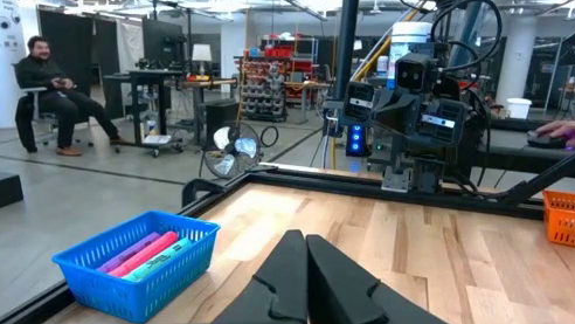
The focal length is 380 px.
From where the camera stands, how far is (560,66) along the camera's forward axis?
3.13 metres

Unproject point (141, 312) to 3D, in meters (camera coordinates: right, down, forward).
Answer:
(-0.122, 0.126, 0.305)

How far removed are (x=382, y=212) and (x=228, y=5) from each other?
11.559 feet

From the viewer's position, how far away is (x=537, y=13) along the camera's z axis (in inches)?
123.83

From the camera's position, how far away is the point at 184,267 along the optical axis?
13.73 inches

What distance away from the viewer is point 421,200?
575 millimetres

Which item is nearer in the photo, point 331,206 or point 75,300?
point 75,300

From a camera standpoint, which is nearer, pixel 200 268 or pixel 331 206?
pixel 200 268

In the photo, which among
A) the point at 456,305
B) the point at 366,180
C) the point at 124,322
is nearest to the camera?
the point at 124,322

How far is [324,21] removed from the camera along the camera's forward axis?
11.990ft

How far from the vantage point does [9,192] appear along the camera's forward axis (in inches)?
85.12

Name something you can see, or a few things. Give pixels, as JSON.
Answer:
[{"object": "seated person", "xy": [46, 84]}]

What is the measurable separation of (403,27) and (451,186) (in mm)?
266

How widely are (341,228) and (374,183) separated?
177 millimetres

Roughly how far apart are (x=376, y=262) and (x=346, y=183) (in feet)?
0.74

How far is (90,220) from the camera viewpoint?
1.93m

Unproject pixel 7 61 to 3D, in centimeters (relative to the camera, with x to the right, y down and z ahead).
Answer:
(-247.3, -88.8, 328.1)

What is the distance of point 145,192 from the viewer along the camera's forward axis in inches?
90.24
